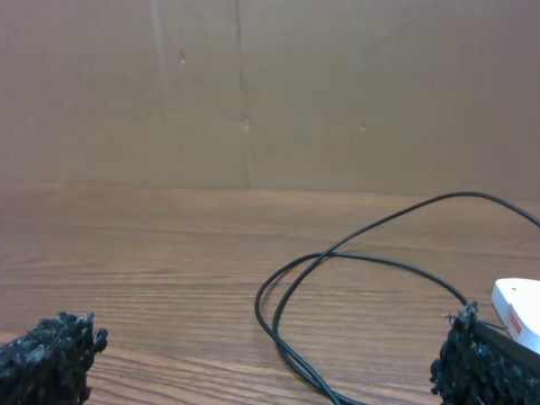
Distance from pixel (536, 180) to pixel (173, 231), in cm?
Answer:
56.0 centimetres.
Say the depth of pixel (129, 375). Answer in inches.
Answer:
12.1 inches.
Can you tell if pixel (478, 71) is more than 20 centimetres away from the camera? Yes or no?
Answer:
Yes.
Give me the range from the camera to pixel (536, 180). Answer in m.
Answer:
0.560 metres.
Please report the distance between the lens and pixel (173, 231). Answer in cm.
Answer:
53.1 centimetres.
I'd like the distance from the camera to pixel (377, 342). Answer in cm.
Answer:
32.6 centimetres.
